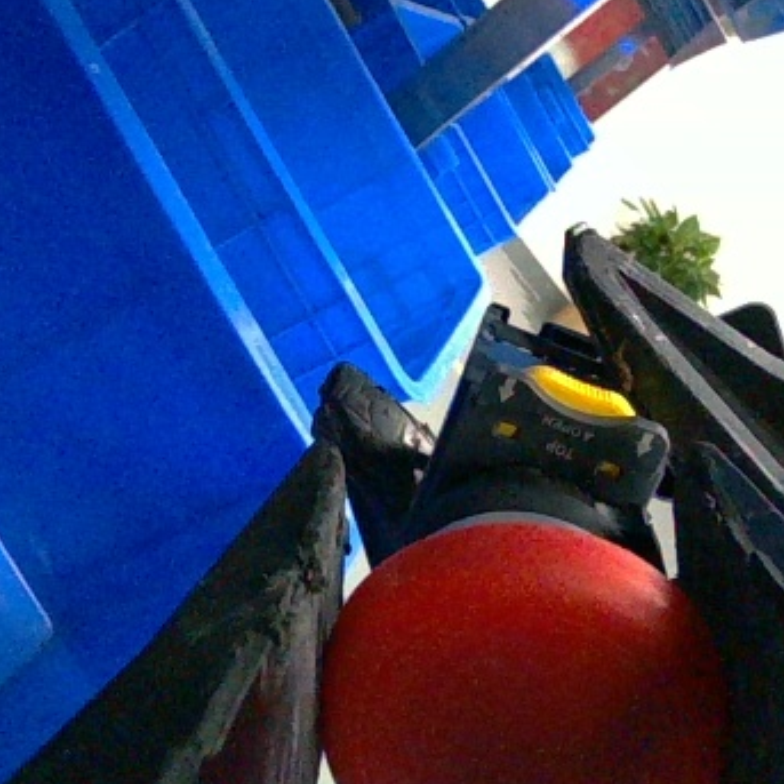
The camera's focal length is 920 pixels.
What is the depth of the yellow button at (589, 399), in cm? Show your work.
True size ≈ 1.5 cm
Edge pixels: (526, 374), (632, 416)
Apparent size = √((632 - 526)² + (416 - 374)²) = 114 px
Distance = focal length · true size / apparent size = 920 · 1.5 / 114 = 12.1 cm
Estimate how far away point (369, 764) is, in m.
0.079
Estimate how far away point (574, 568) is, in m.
0.083
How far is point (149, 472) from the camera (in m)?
0.429
